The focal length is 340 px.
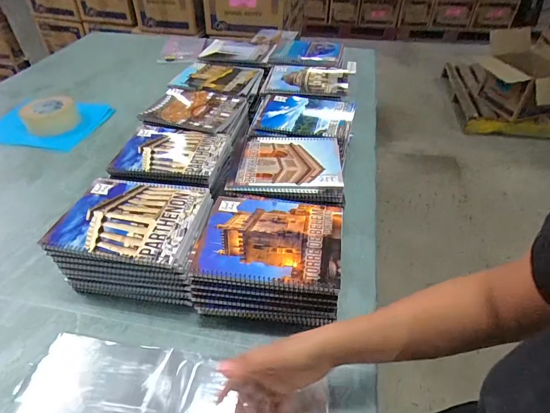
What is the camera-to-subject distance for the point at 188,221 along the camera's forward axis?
504mm

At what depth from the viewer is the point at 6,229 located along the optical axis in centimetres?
65.7

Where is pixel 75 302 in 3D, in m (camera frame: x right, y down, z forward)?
(-0.312, 0.150, 0.534)

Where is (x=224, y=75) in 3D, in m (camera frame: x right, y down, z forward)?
(-0.136, -0.353, 0.921)

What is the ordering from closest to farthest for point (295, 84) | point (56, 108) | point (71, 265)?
point (71, 265) < point (295, 84) < point (56, 108)

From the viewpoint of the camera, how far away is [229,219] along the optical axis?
1.684ft

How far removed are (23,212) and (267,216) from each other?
526mm

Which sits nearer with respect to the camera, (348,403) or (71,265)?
(348,403)

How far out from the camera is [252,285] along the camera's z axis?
449mm

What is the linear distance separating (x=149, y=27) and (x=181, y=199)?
197.0cm

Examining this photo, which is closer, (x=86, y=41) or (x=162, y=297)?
(x=162, y=297)

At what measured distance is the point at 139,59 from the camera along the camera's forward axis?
1.25m

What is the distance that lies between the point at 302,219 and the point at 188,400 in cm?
28.0

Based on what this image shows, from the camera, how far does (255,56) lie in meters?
1.02

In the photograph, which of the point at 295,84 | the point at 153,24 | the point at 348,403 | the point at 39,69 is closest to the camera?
the point at 348,403

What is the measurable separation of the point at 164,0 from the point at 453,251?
203.9cm

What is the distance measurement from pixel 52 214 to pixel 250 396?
1.829ft

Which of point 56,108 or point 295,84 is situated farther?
point 56,108

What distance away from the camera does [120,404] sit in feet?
1.40

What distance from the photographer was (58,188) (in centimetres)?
74.2

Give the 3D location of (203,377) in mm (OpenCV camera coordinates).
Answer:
(-91, 219, 437)

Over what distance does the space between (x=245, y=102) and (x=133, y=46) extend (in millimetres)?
708

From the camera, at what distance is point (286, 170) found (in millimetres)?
609
